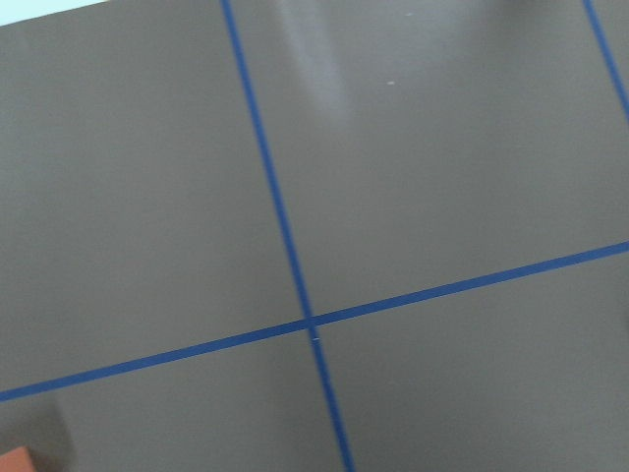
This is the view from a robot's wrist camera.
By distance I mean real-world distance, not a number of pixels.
Question: Between the point at (x=114, y=213) and the point at (x=255, y=149), what's the distance? Answer in a sentence.
Answer: The estimated distance from the point at (x=255, y=149) to the point at (x=114, y=213) is 6.6 in.

Question: I need to know: is the point at (x=114, y=213) over 40 in from the camera?
Answer: No.

Question: Need depth of the point at (x=61, y=306) from the camera. Answer in a sentence.
Answer: Looking through the camera, the point at (x=61, y=306) is about 19.0 in away.

